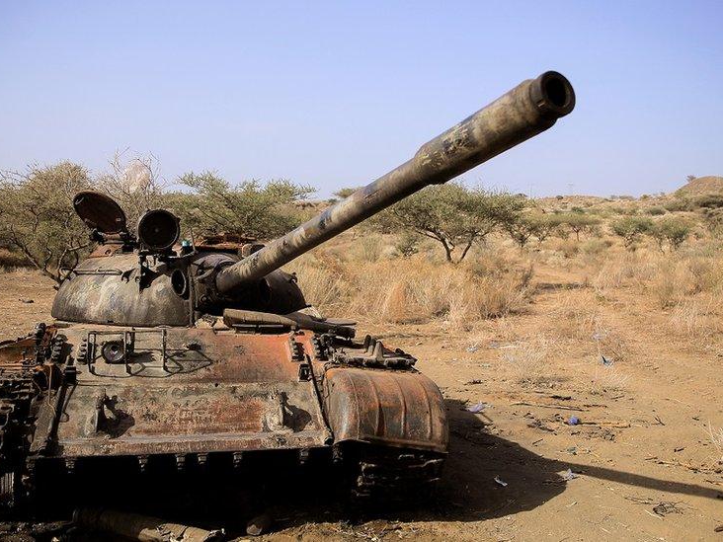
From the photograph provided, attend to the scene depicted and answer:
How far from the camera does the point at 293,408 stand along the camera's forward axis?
5.21 metres

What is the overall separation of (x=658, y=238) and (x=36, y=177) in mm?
24422

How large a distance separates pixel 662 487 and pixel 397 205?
16.3m

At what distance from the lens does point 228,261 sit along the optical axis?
21.6 ft

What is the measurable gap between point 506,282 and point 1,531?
14.4 meters

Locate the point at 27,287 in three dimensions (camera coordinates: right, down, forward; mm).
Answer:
(-10060, 505, 20721)

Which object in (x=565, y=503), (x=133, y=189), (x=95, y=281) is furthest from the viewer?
(x=133, y=189)

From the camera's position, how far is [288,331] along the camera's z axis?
20.3 feet

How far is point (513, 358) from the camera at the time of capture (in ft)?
37.2

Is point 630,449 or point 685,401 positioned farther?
point 685,401

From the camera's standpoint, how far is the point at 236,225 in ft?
65.2

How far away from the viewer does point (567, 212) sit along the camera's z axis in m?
44.2

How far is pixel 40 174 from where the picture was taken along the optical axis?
21.1 metres

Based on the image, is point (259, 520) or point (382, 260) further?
point (382, 260)

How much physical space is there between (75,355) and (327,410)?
201cm

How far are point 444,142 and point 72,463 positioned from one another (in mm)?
3115

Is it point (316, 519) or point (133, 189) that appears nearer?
point (316, 519)

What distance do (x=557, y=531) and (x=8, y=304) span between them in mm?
15653

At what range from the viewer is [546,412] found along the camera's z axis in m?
8.81

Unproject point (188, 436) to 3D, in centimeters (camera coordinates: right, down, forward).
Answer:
(-121, 116, 480)

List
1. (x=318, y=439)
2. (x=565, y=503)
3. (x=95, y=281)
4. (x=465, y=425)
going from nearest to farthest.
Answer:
(x=318, y=439), (x=565, y=503), (x=95, y=281), (x=465, y=425)

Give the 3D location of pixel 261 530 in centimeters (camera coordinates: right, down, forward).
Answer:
(-75, 193, 512)

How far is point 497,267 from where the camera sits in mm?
20824
